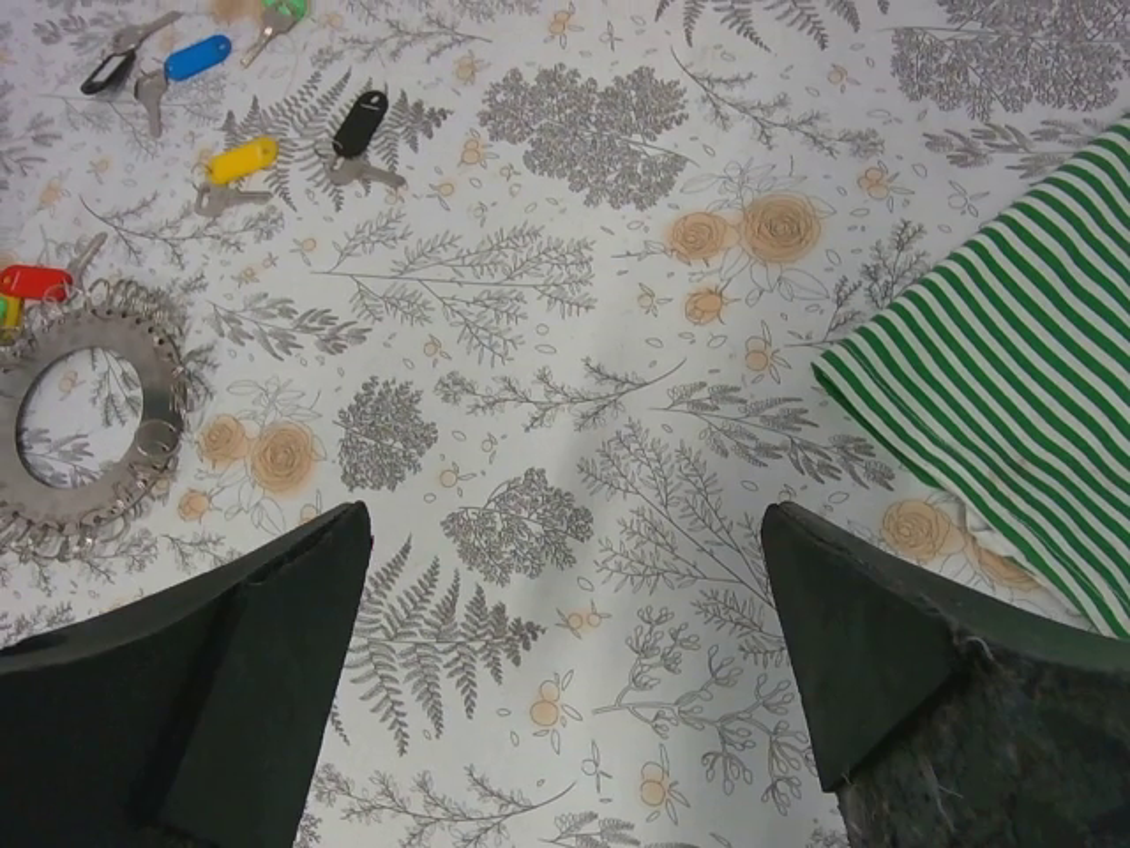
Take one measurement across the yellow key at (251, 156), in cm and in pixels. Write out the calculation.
Real size: about 4.6 cm
Opposite edges: (209, 174), (276, 146)
Apparent size = sqrt((276 - 209)^2 + (174 - 146)^2) = 73 px
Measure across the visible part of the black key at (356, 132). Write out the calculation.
Real size: about 4.8 cm
Opposite edges: (342, 156), (380, 91)
Apparent size = sqrt((380 - 342)^2 + (156 - 91)^2) = 75 px
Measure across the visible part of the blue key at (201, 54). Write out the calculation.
Real size: about 4.7 cm
Opposite edges: (166, 72), (230, 41)
Apparent size = sqrt((230 - 166)^2 + (72 - 41)^2) = 71 px
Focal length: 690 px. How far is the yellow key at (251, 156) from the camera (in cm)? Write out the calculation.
Distance from the camera = focal length * real size / apparent size = 690 * 4.6 / 73 = 43.5 cm
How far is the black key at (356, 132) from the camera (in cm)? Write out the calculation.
Distance from the camera = focal length * real size / apparent size = 690 * 4.8 / 75 = 44.2 cm
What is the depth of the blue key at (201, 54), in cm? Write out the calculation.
Distance from the camera = focal length * real size / apparent size = 690 * 4.7 / 71 = 45.7 cm
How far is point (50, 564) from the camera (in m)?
0.388
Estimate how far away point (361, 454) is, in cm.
36.5
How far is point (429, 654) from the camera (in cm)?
33.2
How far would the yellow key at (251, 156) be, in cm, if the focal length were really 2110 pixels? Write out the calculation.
Distance from the camera = focal length * real size / apparent size = 2110 * 4.6 / 73 = 133.0 cm
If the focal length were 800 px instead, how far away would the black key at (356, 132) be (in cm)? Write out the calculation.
Distance from the camera = focal length * real size / apparent size = 800 * 4.8 / 75 = 51.2 cm
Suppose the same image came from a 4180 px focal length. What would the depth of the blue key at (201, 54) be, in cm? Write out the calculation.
Distance from the camera = focal length * real size / apparent size = 4180 * 4.7 / 71 = 276.7 cm
